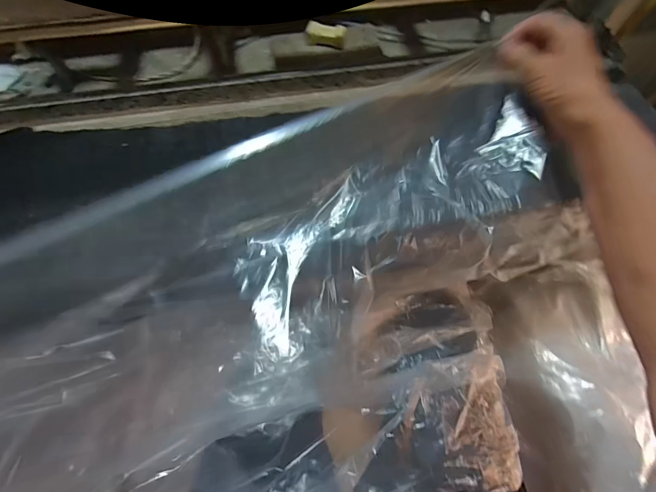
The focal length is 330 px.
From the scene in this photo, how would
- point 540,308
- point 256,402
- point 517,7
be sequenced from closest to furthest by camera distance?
point 256,402 < point 517,7 < point 540,308

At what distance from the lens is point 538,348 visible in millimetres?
680

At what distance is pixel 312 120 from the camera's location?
308 mm

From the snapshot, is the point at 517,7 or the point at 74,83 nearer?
the point at 74,83

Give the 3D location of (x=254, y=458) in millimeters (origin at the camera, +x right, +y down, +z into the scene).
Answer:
(-85, 245, 380)

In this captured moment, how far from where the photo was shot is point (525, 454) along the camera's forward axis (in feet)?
2.059

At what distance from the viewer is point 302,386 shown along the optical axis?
1.328 feet

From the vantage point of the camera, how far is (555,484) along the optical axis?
59.0 cm

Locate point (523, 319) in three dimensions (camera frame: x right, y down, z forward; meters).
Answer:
(0.429, 0.161, 0.726)

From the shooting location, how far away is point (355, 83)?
0.437m

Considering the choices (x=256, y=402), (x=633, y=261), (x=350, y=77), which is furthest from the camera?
(x=350, y=77)

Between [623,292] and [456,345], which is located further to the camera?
[456,345]

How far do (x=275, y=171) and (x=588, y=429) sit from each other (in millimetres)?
716

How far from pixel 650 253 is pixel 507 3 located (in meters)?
0.458

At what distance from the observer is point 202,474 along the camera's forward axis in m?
0.368

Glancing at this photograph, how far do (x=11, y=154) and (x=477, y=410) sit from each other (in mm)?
622

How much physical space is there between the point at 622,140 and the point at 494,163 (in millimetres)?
111

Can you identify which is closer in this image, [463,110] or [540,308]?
[463,110]

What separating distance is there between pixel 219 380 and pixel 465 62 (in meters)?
0.458

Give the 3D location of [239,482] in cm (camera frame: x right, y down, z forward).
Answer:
(-9.7, 25.9, 36.2)

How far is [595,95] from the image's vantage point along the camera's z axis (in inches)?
11.25

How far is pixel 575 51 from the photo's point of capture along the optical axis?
0.299 meters

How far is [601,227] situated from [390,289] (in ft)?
0.830
